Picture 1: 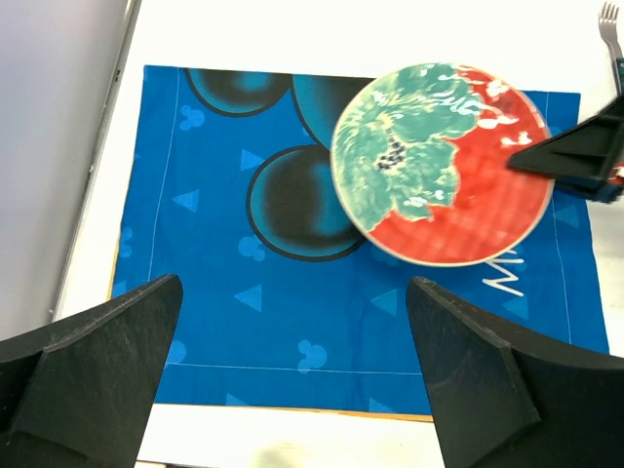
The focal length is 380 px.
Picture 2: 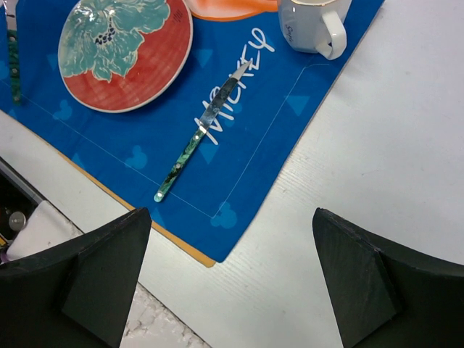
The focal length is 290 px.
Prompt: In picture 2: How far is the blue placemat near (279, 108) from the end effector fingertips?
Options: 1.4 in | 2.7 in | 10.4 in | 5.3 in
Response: 10.4 in

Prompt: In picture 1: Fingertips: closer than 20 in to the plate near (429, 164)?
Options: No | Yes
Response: Yes

